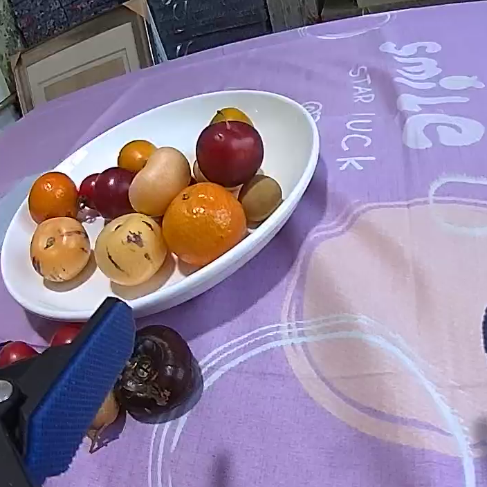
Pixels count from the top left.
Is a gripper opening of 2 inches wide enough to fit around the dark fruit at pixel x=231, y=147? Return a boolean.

True

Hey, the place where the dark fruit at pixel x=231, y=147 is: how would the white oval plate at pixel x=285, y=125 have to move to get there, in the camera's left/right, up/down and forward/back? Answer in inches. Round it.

1 inch left, 1 inch down, 3 inches back.

